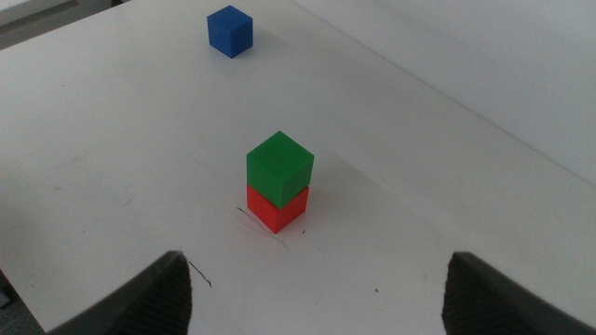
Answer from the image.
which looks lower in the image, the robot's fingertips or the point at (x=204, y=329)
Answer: The point at (x=204, y=329) is lower in the image.
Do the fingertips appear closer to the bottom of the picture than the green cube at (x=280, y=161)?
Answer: Yes.
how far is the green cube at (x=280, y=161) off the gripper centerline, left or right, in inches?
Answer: Close to 1 inch left.
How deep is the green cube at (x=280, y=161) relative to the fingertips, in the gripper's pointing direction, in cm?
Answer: About 30 centimetres.
